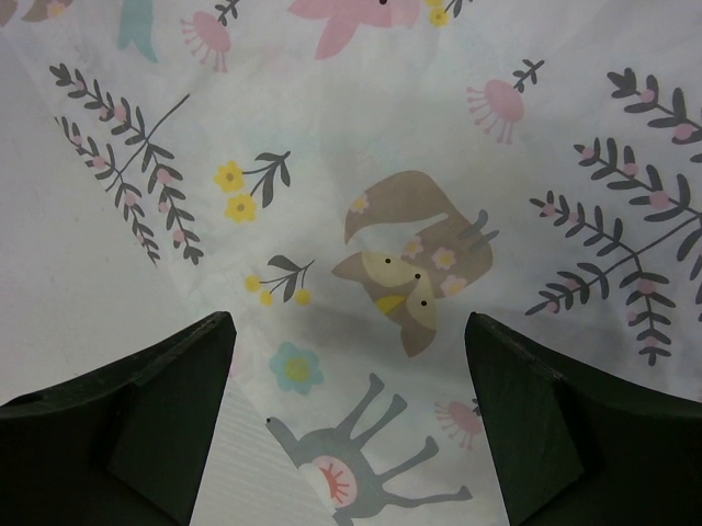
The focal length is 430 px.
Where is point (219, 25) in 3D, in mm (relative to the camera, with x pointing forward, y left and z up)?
(170, 50, 94)

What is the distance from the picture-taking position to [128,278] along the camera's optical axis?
0.682 ft

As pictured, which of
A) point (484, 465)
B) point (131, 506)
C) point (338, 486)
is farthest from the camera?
point (338, 486)

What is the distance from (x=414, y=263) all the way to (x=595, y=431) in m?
0.11

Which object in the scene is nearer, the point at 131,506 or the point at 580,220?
the point at 131,506

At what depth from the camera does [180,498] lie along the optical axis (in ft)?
0.34

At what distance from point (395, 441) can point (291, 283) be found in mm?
83

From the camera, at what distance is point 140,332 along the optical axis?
0.698 feet

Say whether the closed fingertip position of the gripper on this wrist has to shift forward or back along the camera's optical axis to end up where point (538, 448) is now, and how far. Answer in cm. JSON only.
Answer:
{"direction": "back", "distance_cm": 5.9}

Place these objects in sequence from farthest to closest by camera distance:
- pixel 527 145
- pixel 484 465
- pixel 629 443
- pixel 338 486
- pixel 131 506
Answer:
pixel 338 486, pixel 484 465, pixel 527 145, pixel 131 506, pixel 629 443

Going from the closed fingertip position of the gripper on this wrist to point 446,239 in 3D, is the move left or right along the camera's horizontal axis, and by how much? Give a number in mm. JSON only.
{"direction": "right", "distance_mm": 38}

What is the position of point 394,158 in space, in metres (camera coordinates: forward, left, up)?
(0.163, -0.018, 0.039)

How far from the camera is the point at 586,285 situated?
0.511 ft

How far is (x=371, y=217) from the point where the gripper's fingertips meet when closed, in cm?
4.5

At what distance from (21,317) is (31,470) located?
22.1 centimetres

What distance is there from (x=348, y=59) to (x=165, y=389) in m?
0.13

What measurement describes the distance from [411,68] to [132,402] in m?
0.14

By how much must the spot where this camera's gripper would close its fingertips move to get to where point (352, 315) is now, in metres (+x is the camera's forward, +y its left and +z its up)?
(0.032, -0.002, -0.002)

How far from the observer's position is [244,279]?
0.628 ft

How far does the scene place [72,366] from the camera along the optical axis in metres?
0.23

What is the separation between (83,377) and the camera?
0.09 m

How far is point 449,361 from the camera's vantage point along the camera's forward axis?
0.575ft

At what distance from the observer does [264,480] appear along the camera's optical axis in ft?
0.70

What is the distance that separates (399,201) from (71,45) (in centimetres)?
16.1

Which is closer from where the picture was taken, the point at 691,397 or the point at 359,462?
the point at 691,397

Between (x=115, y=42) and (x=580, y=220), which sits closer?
(x=580, y=220)

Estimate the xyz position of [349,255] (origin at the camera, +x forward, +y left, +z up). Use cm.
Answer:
(17.6, -0.1, 0.2)
